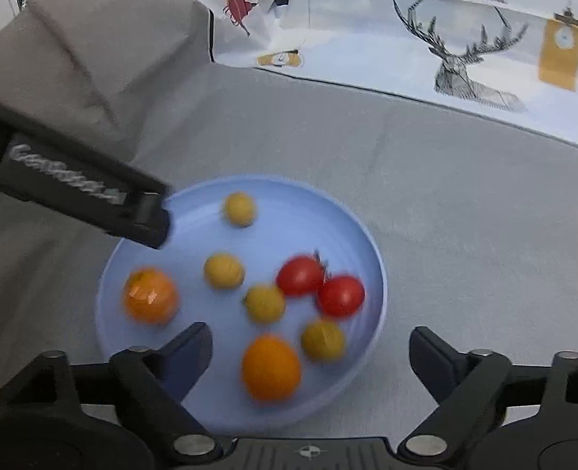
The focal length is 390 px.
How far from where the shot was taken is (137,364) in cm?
8.6

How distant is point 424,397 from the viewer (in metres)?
0.216

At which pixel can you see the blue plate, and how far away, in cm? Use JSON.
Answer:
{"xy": [189, 212], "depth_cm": 30.6}

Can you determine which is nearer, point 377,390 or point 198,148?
point 377,390

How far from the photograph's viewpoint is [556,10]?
368 millimetres

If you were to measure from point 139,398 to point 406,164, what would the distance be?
330 mm

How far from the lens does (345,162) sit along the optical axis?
35.9 centimetres

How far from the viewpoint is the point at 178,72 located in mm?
413

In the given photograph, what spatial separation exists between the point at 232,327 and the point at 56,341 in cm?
14.0

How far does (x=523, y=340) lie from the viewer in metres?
0.230

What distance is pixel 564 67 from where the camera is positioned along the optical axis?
0.408 metres

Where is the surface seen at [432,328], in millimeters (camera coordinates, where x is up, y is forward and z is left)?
(-63, 246, -96)

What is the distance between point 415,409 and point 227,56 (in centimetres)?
47.0

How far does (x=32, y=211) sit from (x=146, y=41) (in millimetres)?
199

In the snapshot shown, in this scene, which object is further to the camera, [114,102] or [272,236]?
[114,102]

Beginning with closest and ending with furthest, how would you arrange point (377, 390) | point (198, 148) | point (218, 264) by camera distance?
1. point (377, 390)
2. point (218, 264)
3. point (198, 148)

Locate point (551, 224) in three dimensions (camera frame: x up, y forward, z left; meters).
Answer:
(0.010, 0.292, -0.231)

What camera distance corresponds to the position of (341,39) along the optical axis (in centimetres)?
51.7

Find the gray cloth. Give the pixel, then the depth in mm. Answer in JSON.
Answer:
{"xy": [498, 212], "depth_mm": 306}
